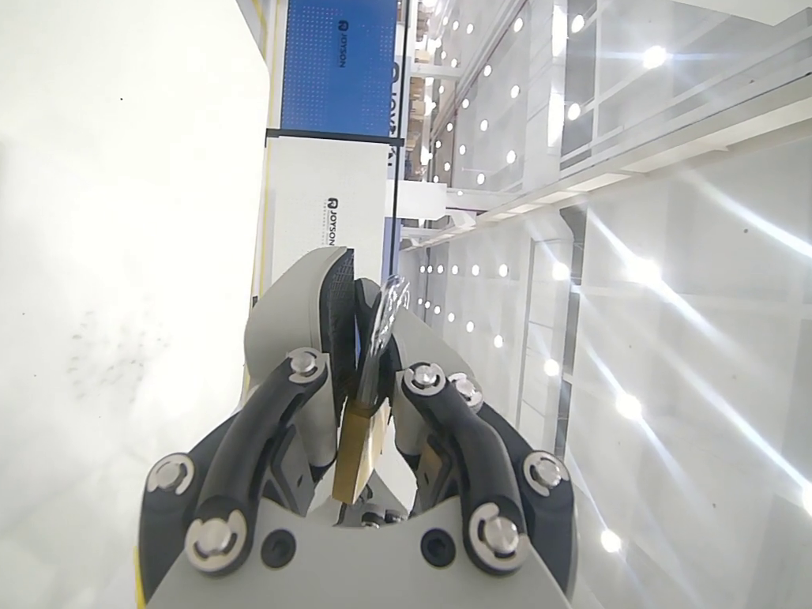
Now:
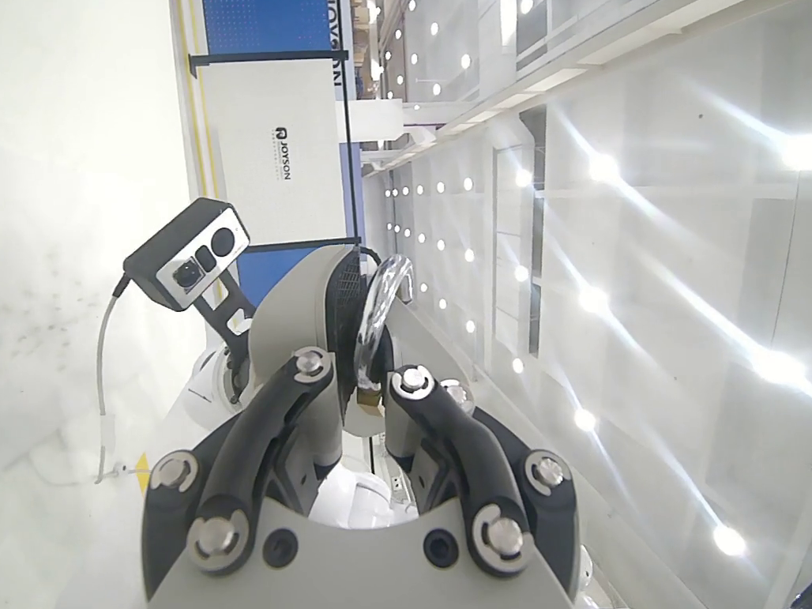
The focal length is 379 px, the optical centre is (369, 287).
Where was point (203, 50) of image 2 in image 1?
[276, 124]
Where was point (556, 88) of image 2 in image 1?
[598, 189]
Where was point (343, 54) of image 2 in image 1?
[400, 141]
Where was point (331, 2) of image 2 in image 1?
[394, 95]
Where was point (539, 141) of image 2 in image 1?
[579, 238]
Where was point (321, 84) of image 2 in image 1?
[375, 164]
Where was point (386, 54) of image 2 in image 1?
[436, 143]
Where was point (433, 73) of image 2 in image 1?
[479, 164]
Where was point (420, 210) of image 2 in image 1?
[453, 290]
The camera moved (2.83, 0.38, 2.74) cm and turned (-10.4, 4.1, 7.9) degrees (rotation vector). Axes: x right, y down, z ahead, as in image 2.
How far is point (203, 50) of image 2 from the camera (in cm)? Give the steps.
Same point in image 1: (276, 124)
Lens distortion: small
Corrected for the turn = (276, 124) rotated by (10.4, -4.1, -7.9) degrees = (206, 48)
Shift in x = 206 − 203 = 3 px, too small to triangulate
Estimated depth ≈ 252.9 cm
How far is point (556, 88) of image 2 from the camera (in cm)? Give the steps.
Same point in image 1: (598, 189)
Lens distortion: small
Corrected for the turn = (598, 189) rotated by (10.4, -4.1, -7.9) degrees = (557, 86)
Shift in y = 86 − 88 = -2 px, too small to triangulate
Estimated depth ≈ 436.7 cm
